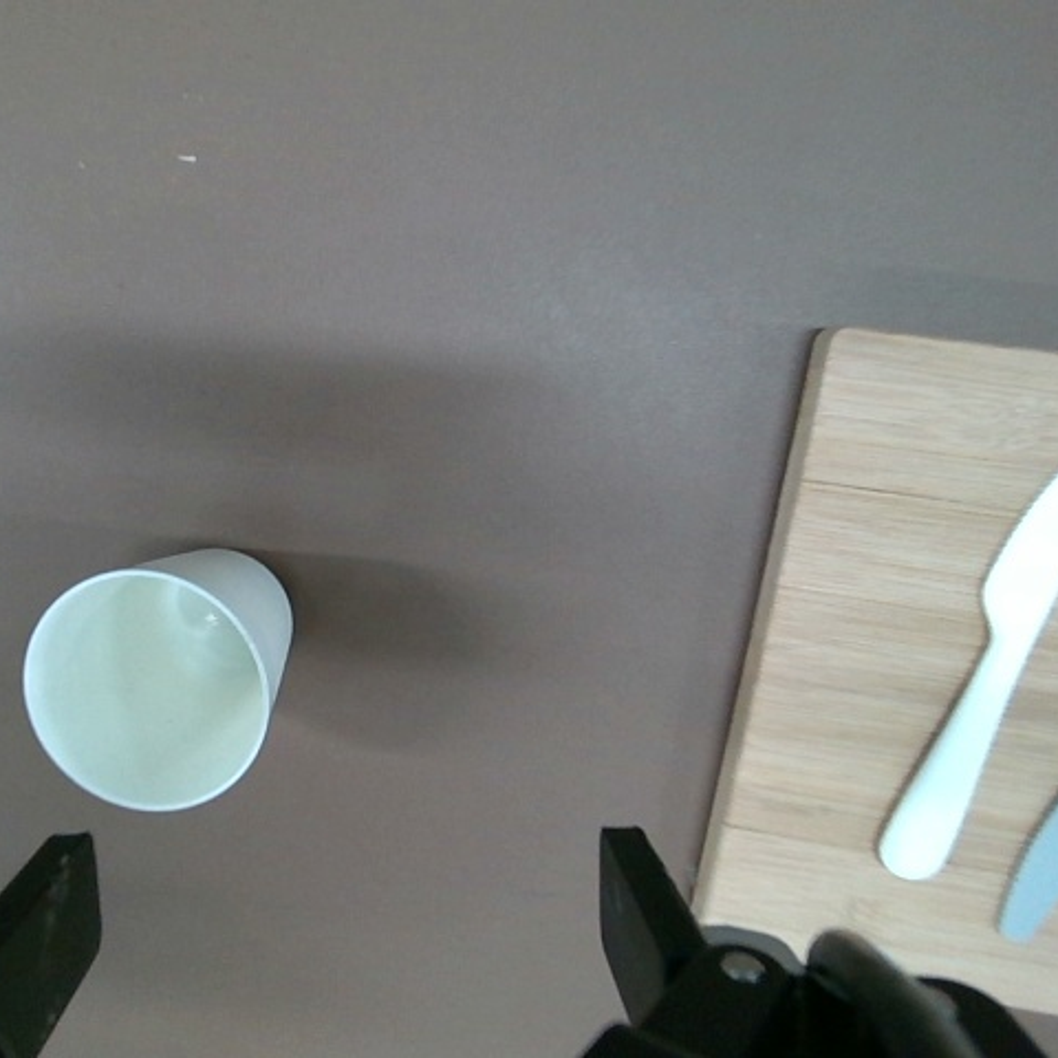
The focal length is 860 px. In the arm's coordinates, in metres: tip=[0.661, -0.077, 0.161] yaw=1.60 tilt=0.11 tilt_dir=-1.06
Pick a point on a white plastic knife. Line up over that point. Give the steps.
White plastic knife: pixel (990, 686)
Going straight down, the gripper lands at: (415, 616)
Gap right in the image ≈ 0.202 m
Gap up in the image ≈ -0.020 m
Image right, in the arm's axes = (cos(yaw), sin(yaw)) = (cos(1.60), sin(1.60)) = (-0.029, 1.000)
Image up, in the arm's axes = (-sin(yaw), cos(yaw)) = (-1.000, -0.029)
Move = gap right × image right + gap up × image up = 0.202 × (-0.029, 1.000) + (-0.020) × (-1.000, -0.029) = (0.014, 0.203) m
Target = tip + move = (0.661, -0.077) + (0.014, 0.203) = (0.675, 0.126) m
Length of the move = √(0.014² + 0.203²) = 0.203 m
Lined up before moving (within 0.02 m)? 0.203 ≥ 0.02, so no
